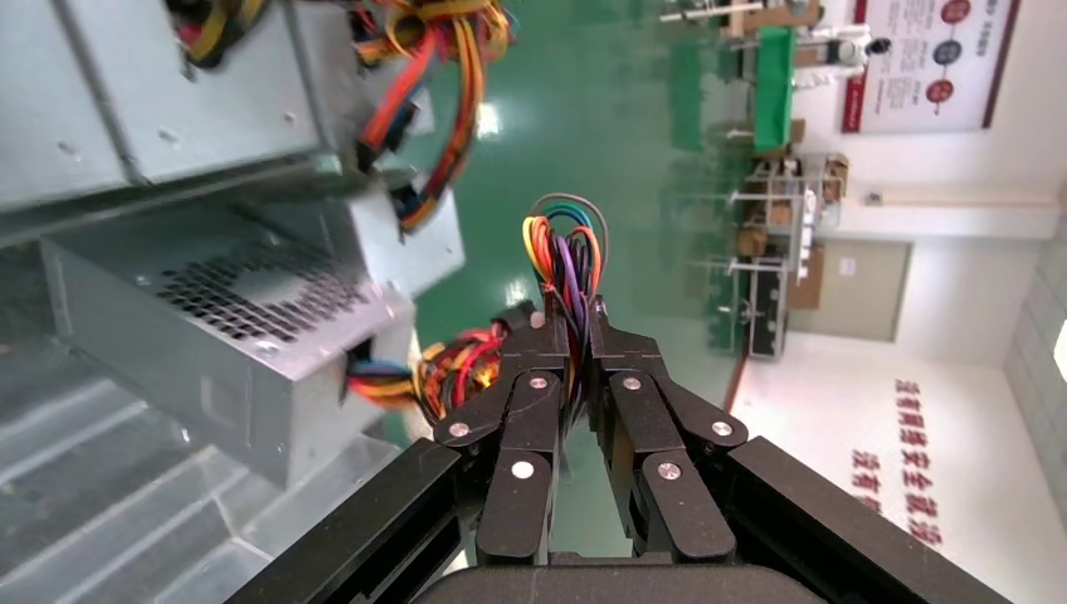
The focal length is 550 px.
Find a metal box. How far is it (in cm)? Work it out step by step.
Pixel: (220, 315)
Endpoints: (49, 236), (345, 391)
Apparent span = √((345 − 49)² + (391 − 236)²) = 334 px
Actual span ≈ 16.6 cm
Depth = focal length × actual span ÷ apparent span = 550 × 16.6 ÷ 334 = 27.3 cm
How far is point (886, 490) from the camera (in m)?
4.852
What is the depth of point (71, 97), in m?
0.177
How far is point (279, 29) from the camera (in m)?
0.236
